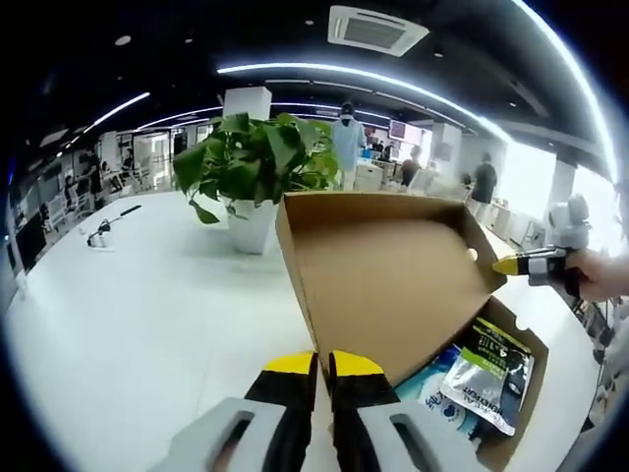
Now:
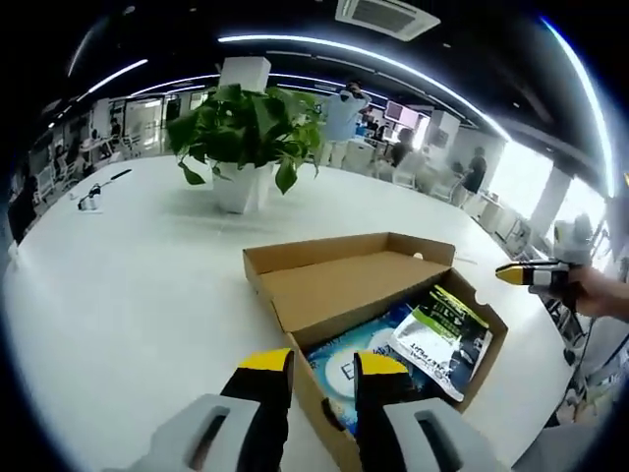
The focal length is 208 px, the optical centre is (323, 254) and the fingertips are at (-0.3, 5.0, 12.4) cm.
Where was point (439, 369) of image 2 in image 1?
[491, 407]
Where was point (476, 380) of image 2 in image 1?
[524, 409]
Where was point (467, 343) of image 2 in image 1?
[513, 374]
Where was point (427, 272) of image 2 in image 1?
[469, 306]
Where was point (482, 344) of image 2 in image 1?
[526, 371]
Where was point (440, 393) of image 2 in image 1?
[493, 431]
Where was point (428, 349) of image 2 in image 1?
[479, 389]
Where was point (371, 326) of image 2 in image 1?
[421, 375]
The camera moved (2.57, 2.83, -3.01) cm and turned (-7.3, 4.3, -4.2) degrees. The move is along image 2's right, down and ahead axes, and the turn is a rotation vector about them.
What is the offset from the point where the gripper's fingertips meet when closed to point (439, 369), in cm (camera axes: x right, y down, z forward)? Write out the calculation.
Match in image 1: (491, 407)
Lens distortion: too large to triangulate
Depth ≈ 17.5 cm
Right of the camera ≈ 12.7 cm
Down from the camera ≈ 12.5 cm
Offset = (right, down, depth) − fingertips = (12.7, 12.5, 17.5) − (-0.3, 5.0, 12.4) = (13.0, 7.5, 5.1) cm
Between the fingers? no
